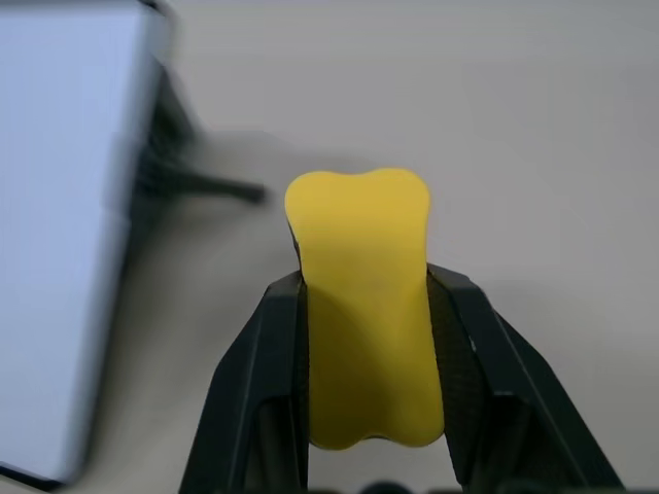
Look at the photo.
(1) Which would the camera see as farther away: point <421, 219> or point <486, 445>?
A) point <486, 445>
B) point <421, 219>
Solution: B) point <421, 219>
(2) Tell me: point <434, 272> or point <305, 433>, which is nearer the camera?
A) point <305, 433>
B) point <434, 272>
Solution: A) point <305, 433>
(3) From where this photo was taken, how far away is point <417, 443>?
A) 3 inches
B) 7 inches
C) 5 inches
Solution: A) 3 inches
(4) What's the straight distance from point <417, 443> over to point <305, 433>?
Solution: 1 inch
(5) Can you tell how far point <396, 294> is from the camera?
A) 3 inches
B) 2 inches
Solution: A) 3 inches
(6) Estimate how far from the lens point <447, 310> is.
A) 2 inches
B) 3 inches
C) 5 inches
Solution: B) 3 inches
